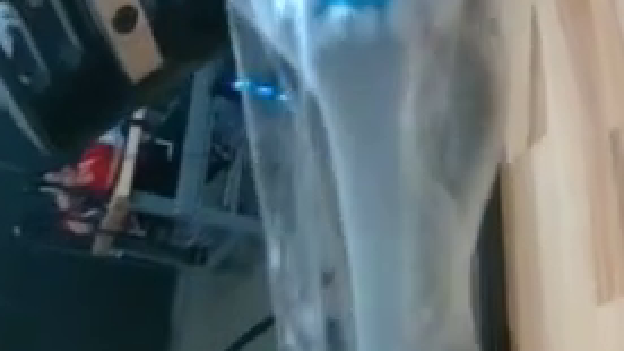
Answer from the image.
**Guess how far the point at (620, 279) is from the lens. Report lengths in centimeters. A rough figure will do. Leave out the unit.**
36

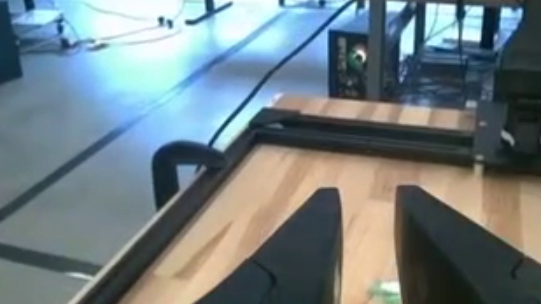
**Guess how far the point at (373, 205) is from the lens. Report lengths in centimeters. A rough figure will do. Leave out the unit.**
67

